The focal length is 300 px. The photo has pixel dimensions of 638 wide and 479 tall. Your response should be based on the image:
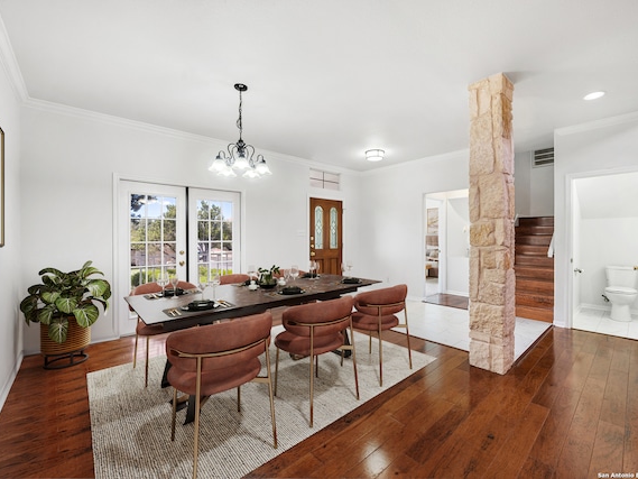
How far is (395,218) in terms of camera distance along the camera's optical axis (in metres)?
6.17

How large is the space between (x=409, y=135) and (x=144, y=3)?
3.38 metres

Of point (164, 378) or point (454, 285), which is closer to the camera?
point (164, 378)

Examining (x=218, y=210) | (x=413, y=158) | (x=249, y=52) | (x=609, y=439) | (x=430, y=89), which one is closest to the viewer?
(x=609, y=439)

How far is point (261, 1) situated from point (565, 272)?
455 cm

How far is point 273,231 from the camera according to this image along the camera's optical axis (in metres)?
5.29

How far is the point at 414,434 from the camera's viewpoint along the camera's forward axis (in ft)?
6.21

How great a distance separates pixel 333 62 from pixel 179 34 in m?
1.15

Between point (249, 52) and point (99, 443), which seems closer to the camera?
point (99, 443)

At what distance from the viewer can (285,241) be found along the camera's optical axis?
545cm

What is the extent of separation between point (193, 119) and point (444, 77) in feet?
9.55

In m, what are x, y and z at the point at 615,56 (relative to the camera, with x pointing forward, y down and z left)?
(2.30, -1.47, -2.38)

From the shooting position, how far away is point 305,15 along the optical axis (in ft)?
6.51

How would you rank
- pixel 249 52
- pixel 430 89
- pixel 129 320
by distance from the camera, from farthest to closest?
pixel 129 320, pixel 430 89, pixel 249 52

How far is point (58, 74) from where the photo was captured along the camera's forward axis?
283 centimetres

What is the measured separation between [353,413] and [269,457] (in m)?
0.66

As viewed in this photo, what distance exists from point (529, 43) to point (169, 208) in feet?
14.3

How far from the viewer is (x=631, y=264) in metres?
4.40

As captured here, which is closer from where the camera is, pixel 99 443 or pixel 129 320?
pixel 99 443

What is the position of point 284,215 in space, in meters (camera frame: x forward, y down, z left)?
(5.43, -0.42, 0.60)

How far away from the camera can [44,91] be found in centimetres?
315

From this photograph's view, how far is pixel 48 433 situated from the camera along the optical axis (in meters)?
2.05

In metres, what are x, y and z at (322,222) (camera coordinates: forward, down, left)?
(6.20, -0.35, -0.09)
